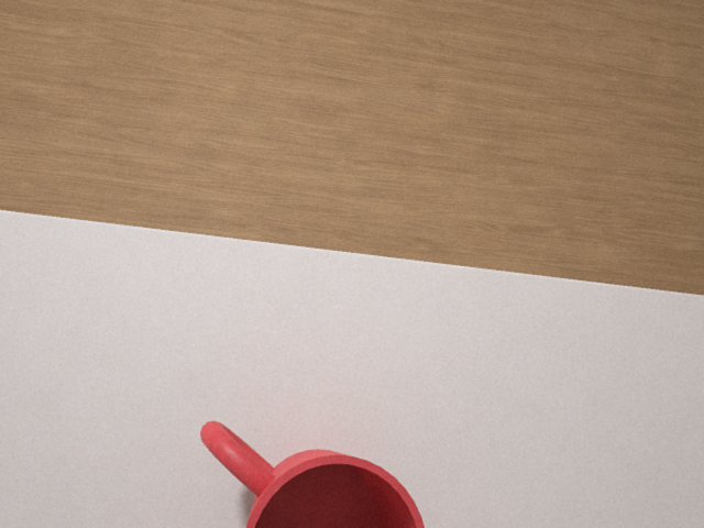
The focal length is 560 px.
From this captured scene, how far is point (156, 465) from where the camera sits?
0.925 ft

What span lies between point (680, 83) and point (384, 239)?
0.837 meters

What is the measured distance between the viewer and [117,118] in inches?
43.17

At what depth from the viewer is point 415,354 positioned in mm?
317

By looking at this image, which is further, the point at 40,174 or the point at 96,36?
the point at 96,36

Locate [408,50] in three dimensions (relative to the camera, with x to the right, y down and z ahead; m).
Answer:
(0.126, -0.477, 1.238)

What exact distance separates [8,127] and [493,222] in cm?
96.7

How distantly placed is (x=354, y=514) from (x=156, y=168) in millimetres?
933

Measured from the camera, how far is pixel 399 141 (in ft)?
3.828

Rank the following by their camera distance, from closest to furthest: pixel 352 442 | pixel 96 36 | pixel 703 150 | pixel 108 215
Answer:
pixel 352 442
pixel 108 215
pixel 96 36
pixel 703 150

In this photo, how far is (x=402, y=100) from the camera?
47.12 inches

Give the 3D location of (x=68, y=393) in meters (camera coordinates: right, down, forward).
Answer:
(-0.146, 0.067, 0.286)

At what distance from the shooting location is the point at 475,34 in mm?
1276

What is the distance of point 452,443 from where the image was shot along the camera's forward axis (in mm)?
305

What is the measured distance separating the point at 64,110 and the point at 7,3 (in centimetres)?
27.9

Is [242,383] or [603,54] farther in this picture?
[603,54]

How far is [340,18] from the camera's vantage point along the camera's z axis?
1.239 meters
